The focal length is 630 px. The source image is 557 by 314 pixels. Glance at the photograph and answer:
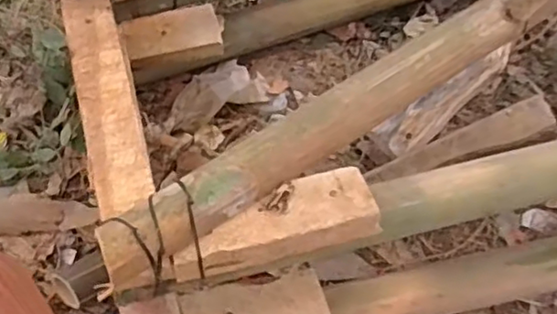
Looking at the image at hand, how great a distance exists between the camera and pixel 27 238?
0.69 meters

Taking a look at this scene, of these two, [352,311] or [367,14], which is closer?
[352,311]

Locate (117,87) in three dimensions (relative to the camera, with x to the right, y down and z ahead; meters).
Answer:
(-0.161, -0.069, 0.611)

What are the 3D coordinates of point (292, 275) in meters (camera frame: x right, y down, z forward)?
(0.011, 0.116, 0.632)

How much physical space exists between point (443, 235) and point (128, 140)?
0.38 meters

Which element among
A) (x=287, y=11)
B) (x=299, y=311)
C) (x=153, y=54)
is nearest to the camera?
(x=299, y=311)

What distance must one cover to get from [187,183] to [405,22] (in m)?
0.47

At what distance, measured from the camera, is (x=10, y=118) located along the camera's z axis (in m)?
0.77

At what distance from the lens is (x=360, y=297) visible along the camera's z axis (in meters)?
0.66

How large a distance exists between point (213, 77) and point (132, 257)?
354 millimetres

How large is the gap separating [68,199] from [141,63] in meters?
0.18

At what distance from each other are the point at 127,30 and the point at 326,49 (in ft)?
0.89

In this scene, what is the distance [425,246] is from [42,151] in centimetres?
45.7

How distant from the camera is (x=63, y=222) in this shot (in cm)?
70.3

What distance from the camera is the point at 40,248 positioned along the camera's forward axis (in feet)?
2.25

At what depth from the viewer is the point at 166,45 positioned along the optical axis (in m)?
0.75

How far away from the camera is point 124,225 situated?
0.50 meters

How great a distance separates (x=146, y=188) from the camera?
22.06 inches

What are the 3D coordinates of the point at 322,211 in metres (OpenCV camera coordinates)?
(0.035, 0.047, 0.552)

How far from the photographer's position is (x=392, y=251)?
73.4 centimetres

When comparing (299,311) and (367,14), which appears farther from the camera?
(367,14)

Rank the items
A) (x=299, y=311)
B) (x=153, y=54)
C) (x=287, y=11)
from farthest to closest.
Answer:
(x=287, y=11) → (x=153, y=54) → (x=299, y=311)

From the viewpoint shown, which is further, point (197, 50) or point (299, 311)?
point (197, 50)
